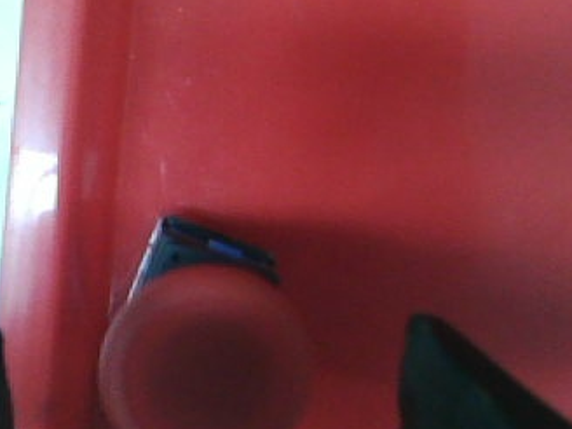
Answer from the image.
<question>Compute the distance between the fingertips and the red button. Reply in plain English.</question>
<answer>1.1 inches.</answer>
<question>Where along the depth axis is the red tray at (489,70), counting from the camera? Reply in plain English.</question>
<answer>8.8 inches.</answer>
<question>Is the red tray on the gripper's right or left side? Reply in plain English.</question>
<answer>Right.</answer>
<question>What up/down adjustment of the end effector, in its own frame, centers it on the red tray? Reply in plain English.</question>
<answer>Jog 0.5 inches up.</answer>
